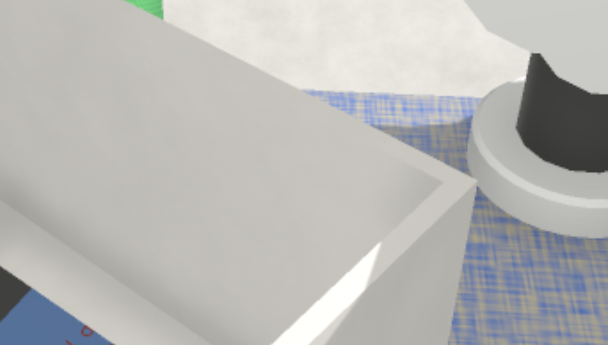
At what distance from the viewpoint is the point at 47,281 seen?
801 millimetres

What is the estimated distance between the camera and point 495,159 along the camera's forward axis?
34.07 inches

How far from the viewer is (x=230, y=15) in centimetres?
134.2

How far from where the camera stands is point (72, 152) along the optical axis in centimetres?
75.9

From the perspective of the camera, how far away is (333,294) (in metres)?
0.52

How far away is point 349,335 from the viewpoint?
52.9 cm
